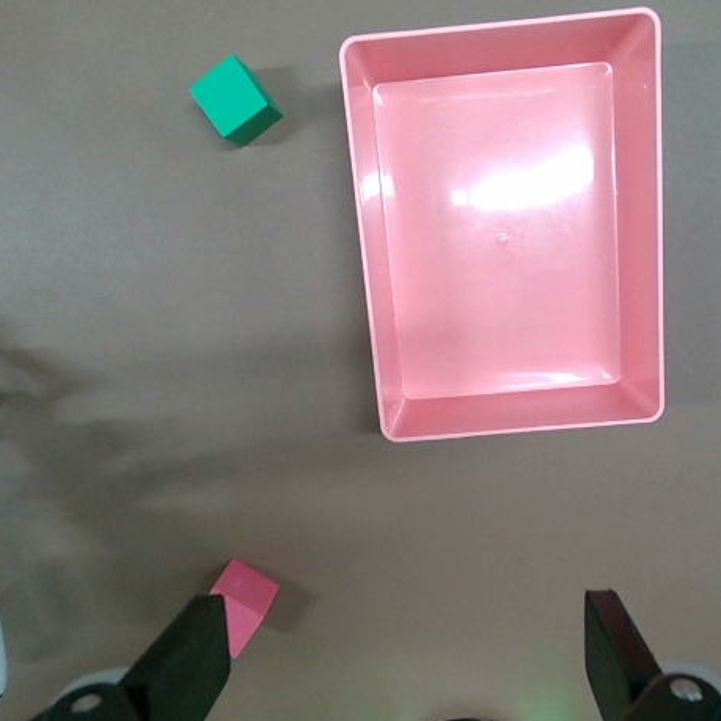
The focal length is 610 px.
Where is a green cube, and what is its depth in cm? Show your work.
Position in the image: (231, 95)
Endpoints: (211, 120), (260, 83)
Size in the image = √((260 − 211)² + (120 − 83)²) = 61 px
Physical size ≈ 5.2 cm
Depth = focal length × physical size / size in the image = 610 × 5.2 / 61 = 52.0 cm
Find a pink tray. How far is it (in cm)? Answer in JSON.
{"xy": [503, 140], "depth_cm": 55.2}
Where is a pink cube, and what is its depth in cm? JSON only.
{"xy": [248, 592], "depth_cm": 63.1}
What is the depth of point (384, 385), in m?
0.53
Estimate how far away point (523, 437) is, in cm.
61.8
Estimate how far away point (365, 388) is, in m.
0.61
